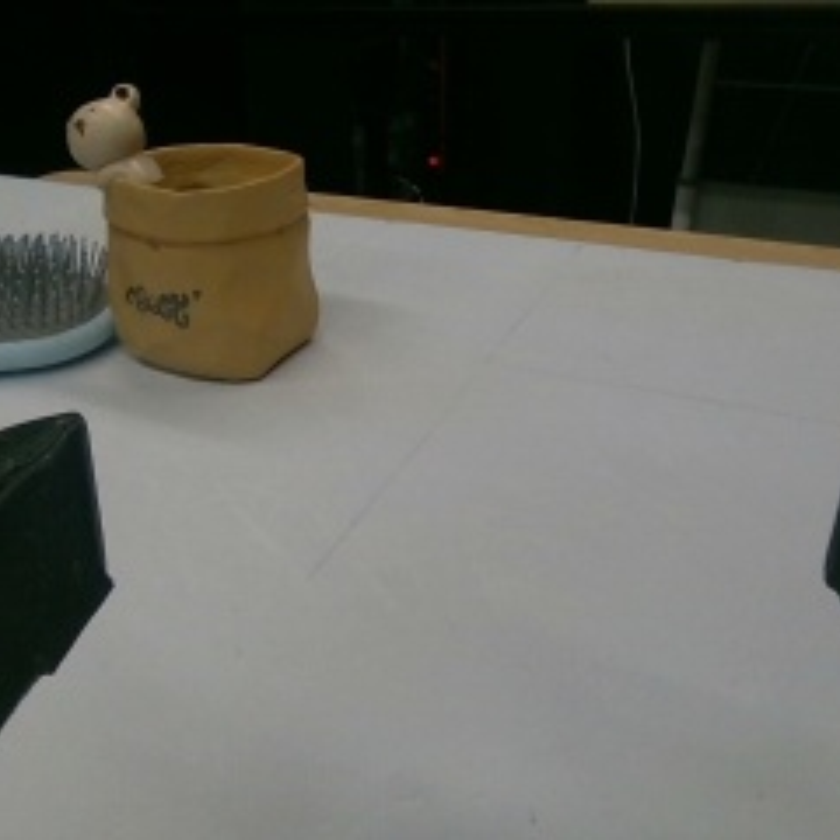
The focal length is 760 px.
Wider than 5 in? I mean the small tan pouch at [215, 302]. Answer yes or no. no
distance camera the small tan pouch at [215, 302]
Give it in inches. 11.1 in
